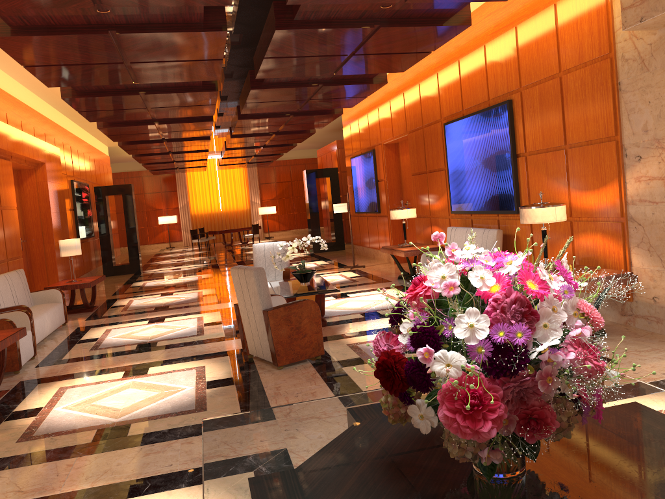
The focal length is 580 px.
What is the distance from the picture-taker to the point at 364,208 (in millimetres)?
14135

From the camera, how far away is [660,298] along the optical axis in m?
5.31

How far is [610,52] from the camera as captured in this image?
5.57 meters

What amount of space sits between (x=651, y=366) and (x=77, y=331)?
23.6ft

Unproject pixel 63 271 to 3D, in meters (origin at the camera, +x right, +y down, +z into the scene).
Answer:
(-5.39, 0.90, 11.56)

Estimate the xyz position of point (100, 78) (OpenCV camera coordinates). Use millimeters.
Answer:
(-2872, -1829, 7139)

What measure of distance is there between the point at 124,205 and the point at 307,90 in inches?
348

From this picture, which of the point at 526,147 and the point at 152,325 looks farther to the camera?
the point at 152,325

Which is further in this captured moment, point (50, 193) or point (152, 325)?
point (50, 193)

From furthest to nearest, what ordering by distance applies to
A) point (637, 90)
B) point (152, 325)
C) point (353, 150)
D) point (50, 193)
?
point (353, 150), point (50, 193), point (152, 325), point (637, 90)

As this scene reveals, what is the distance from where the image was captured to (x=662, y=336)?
5.27 meters

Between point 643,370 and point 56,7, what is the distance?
17.9 ft

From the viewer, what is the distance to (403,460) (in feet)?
5.47

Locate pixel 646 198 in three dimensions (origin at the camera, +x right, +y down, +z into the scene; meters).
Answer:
(2.92, -0.26, 5.35)

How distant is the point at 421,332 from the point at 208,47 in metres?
5.55

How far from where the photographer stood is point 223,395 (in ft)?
15.6

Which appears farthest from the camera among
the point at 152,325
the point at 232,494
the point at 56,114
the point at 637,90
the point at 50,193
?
the point at 56,114

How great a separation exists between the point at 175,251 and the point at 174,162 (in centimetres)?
570

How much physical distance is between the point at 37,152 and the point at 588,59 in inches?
365

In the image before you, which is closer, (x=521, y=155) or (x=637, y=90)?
(x=637, y=90)

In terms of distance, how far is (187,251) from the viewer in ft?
76.5

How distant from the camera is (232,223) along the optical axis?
91.6 feet

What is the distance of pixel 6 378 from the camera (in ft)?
19.5
